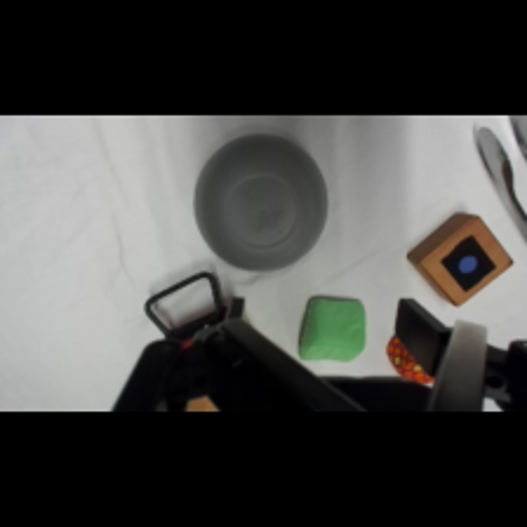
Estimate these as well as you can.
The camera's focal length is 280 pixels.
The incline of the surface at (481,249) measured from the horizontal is 1 degree.
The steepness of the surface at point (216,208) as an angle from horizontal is 36 degrees.
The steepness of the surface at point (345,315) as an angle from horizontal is 39 degrees.
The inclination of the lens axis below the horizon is 75 degrees.
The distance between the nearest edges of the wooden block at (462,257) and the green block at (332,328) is 8.4 centimeters.
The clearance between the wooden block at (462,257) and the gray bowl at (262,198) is 12.8 centimeters.
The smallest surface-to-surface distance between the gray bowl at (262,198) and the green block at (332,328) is 7.2 centimeters.
